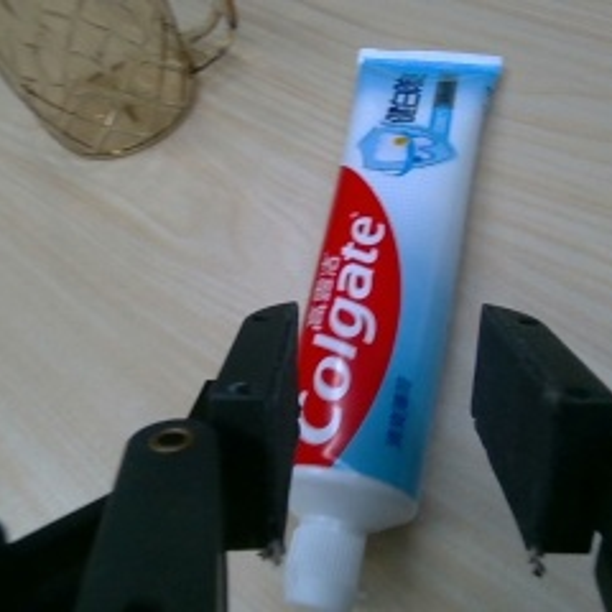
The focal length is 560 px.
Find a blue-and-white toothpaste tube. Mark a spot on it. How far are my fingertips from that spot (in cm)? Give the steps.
Where the fingertips would meet: at (377, 338), depth ≈ 11.2 cm
Blue-and-white toothpaste tube: at (373, 337), depth ≈ 14.9 cm
Ahead = object depth − fingertip depth = 14.9 − 11.2 = 3.7 cm
Right of the fingertips ≈ 0.2 cm
Down from the fingertips ≈ 0.2 cm
Distance = √(ahead² + right² + down²) = √(3.7² + 0.2² + 0.2²) = 3.7 cm
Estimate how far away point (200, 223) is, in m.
0.22
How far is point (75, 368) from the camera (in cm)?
19.2
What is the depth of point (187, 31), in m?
0.28
